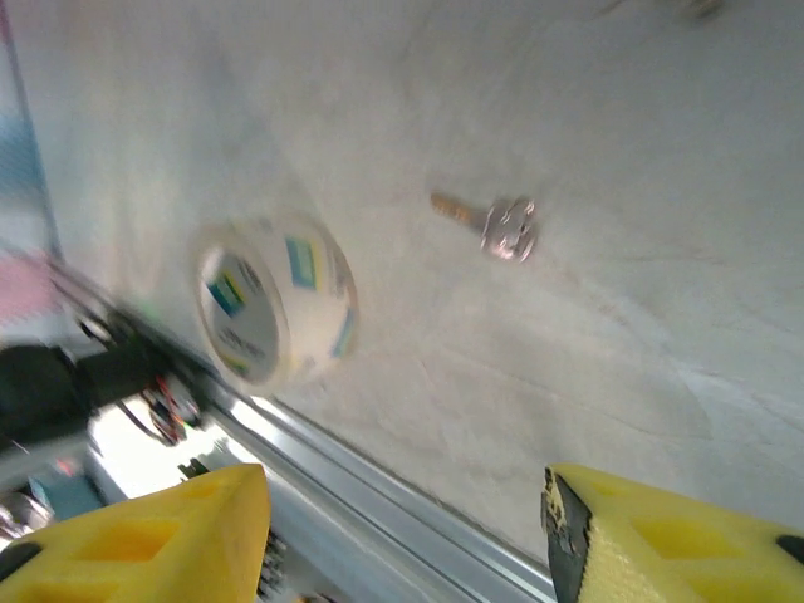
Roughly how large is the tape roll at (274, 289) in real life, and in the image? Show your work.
Physical size ≈ 9.1 cm
Edge pixels: (253, 219), (298, 382)
Size in the image = √((298 - 253)² + (382 - 219)²) = 169 px
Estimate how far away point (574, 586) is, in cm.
7.8
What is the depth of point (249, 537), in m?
0.083
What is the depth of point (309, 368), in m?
0.268
